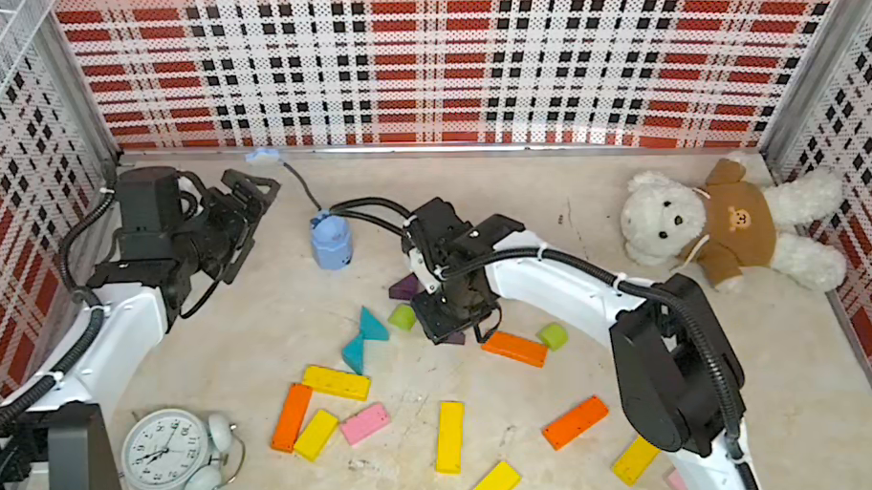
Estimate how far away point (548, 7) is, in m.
1.07
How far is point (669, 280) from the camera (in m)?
0.61
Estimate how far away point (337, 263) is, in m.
1.07
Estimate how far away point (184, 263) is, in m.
0.69
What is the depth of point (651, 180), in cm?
109.9
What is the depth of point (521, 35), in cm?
111.7
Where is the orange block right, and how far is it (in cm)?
(565, 428), 90.8 cm
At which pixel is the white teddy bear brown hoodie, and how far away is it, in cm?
(667, 223), 102.9 cm
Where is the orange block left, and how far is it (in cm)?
(296, 403), 93.5 cm
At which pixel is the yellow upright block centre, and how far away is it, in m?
(451, 458), 0.882 m
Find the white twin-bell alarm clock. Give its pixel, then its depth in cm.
(178, 460), 84.7 cm
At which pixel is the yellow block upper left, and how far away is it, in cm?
(349, 386), 94.2 cm
